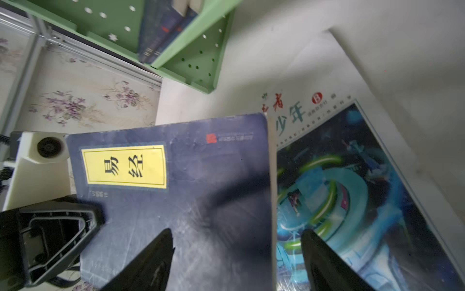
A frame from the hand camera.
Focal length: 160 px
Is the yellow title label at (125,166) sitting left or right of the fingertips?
left
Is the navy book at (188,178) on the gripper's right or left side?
left
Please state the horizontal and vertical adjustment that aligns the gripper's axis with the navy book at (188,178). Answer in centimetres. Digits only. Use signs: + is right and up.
-3.0, 2.0
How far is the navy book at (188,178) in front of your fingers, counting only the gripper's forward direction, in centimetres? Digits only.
2.5
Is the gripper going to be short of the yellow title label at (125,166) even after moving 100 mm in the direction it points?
no
